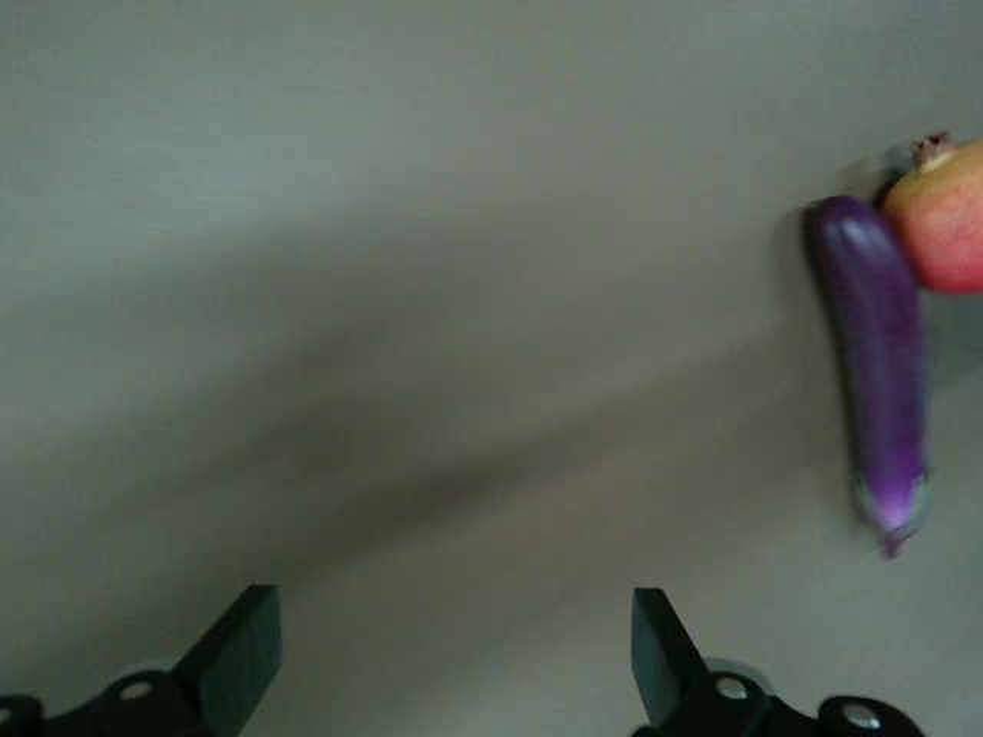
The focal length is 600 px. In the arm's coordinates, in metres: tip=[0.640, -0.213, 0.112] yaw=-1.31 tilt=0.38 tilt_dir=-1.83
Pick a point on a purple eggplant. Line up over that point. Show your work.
Purple eggplant: at (865, 275)
Spot straight below the gripper: (386, 445)
Offset right in the image ≈ 0.251 m
Offset up in the image ≈ 0.067 m
Image right, in the arm's axes = (cos(yaw), sin(yaw)) = (cos(-1.31), sin(-1.31)) = (0.258, -0.966)
Image up, in the arm's axes = (-sin(yaw), cos(yaw)) = (0.966, 0.258)
Move = offset right * image right + offset up * image up = 0.251 * (0.258, -0.966) + 0.067 * (0.966, 0.258) = (0.129, -0.225) m
Target = tip + move = (0.640, -0.213) + (0.129, -0.225) = (0.769, -0.438) m
Length of the move = sqrt(0.129^2 + (-0.225)^2) = 0.259 m
Lined up already (within 0.02 m)? 0.259 >= 0.02, so no
